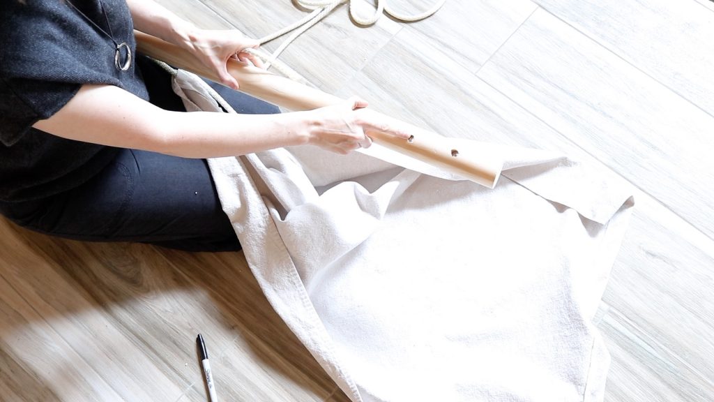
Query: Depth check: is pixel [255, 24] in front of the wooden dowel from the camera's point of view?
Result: no
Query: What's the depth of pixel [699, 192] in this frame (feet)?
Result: 5
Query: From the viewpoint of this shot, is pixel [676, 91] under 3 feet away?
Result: no
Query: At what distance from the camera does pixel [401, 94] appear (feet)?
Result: 6
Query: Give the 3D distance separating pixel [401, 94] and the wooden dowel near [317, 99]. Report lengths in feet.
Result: 1
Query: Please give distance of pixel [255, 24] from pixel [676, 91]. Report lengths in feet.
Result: 3
